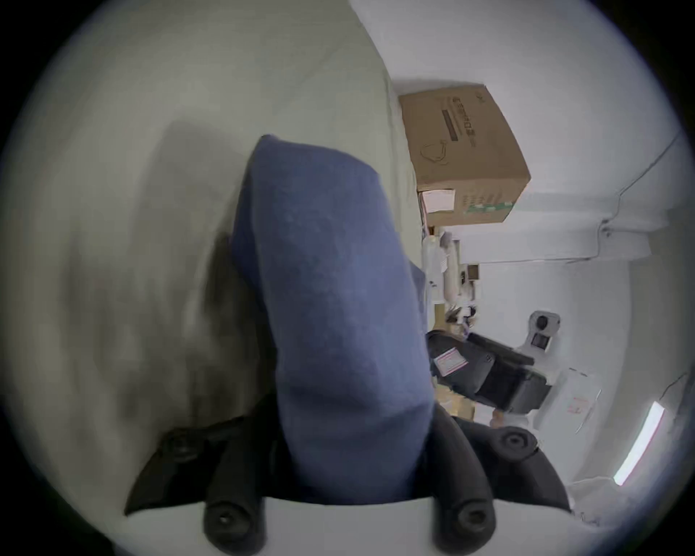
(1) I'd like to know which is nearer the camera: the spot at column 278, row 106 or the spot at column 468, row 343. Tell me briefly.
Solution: Should be the spot at column 278, row 106.
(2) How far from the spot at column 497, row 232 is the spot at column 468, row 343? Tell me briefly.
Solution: The distance is about 337.4 centimeters.
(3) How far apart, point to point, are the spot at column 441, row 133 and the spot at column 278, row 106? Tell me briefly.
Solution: Just about 92.8 centimeters.
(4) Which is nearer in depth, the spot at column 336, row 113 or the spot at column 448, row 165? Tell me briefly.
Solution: The spot at column 336, row 113 is nearer the lens.
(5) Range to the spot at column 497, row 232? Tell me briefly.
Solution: It's roughly 257.7 centimeters from the lens.
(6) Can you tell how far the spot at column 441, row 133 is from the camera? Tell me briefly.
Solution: Around 68.4 centimeters.
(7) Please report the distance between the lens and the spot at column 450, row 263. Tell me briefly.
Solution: Maybe 115.8 centimeters.
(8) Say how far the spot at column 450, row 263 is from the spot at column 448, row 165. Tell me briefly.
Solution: roughly 64.4 centimeters
